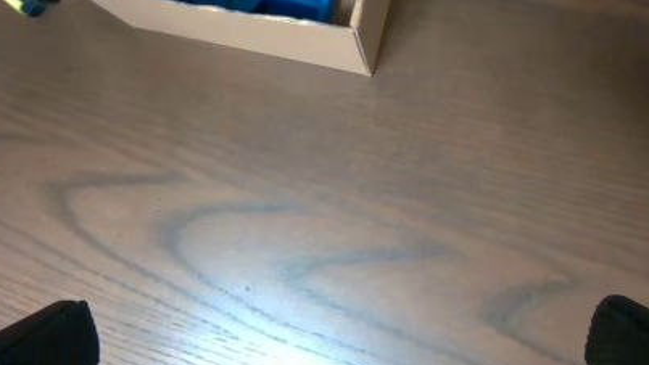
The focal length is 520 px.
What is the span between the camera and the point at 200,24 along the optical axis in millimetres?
332

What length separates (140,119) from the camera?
0.396 meters

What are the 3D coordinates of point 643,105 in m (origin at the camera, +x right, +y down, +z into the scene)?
(0.212, -0.051, 0.338)

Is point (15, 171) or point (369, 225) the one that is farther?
point (15, 171)

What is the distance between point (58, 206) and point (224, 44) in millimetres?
178

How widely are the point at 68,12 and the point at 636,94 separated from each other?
16.82 inches

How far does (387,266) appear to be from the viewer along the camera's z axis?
14.19 inches

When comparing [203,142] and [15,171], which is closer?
[203,142]

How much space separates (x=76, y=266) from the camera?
1.308 feet

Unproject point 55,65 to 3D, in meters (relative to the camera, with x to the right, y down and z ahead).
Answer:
(-0.213, -0.093, 0.411)

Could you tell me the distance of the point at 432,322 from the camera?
1.160 feet

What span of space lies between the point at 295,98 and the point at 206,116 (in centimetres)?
6.8

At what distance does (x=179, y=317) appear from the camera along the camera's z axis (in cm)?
38.3

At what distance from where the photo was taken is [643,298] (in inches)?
13.09

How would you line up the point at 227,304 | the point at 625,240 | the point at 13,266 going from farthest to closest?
the point at 13,266 → the point at 227,304 → the point at 625,240

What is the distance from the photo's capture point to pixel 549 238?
1.128 ft

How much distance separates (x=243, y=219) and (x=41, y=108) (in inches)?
7.42

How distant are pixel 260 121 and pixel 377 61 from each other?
0.095 meters

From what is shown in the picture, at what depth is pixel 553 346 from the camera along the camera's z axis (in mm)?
340

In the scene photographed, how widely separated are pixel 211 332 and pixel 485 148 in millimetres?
230

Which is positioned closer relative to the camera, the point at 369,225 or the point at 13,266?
the point at 369,225

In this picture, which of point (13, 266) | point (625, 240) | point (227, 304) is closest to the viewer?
point (625, 240)

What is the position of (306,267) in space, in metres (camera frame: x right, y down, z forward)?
(-0.012, 0.059, 0.370)
